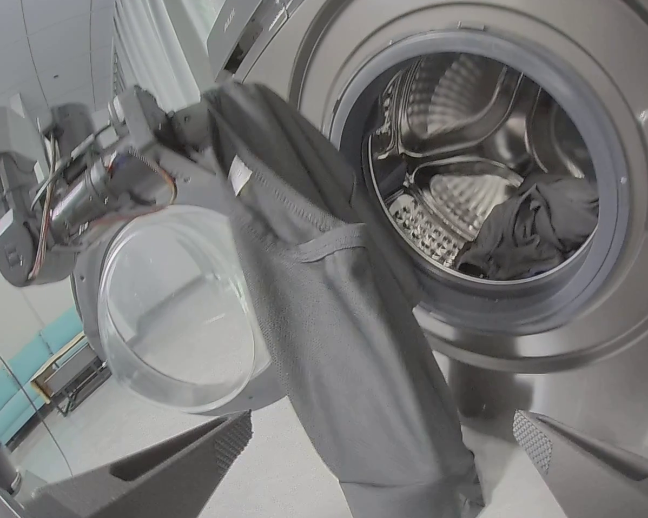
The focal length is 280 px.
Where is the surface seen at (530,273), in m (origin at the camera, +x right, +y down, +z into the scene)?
(0.266, 0.017, 0.302)

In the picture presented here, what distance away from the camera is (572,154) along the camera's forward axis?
317mm

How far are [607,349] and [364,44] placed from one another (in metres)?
0.38

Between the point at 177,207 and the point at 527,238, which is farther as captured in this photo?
the point at 177,207

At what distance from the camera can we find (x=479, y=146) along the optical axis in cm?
44.6

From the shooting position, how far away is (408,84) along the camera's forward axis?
19.59 inches

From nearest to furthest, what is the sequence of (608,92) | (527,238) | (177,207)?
(608,92)
(527,238)
(177,207)

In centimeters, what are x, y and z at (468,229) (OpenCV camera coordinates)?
(31.2, -6.8, 55.8)

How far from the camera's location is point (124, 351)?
39.9 centimetres

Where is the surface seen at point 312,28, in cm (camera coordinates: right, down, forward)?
(-2.1, -23.8, 24.7)

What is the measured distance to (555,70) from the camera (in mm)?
126

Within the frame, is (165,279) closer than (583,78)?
No

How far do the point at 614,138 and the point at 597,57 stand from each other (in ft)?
0.18

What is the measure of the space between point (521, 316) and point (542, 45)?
0.830 ft

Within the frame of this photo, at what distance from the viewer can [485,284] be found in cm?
34.5

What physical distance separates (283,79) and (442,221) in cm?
44.6

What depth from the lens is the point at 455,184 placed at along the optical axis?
54.1cm

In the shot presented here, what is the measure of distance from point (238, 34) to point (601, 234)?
45.8 cm

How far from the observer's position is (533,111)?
337 mm

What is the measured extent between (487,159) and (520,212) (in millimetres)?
190

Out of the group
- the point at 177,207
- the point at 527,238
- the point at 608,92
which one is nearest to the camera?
the point at 608,92

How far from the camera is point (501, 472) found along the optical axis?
0.34 m

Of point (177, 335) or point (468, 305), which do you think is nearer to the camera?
point (468, 305)
